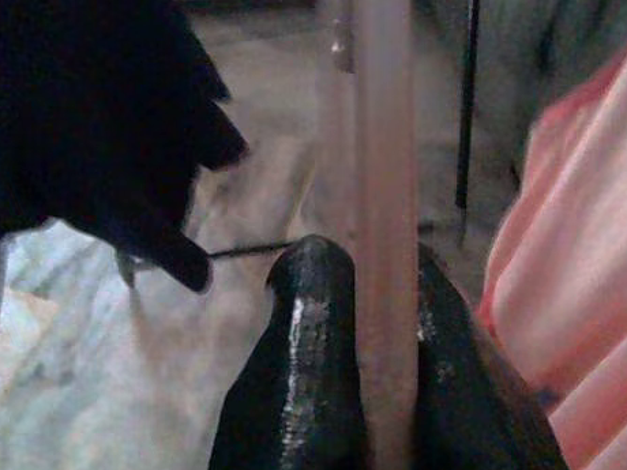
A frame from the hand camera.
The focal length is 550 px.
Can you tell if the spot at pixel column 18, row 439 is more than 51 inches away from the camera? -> no
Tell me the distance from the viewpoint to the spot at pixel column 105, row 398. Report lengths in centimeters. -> About 78.1 centimeters.
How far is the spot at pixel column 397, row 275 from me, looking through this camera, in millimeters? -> The camera is 66 millimeters from the spot at pixel column 397, row 275.
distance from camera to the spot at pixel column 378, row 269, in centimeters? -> Around 6.6 centimeters.
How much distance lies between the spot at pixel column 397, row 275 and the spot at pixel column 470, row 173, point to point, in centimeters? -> Best guess: 96.9 centimeters.
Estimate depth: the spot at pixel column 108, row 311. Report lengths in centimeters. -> I'd estimate 86.4 centimeters.
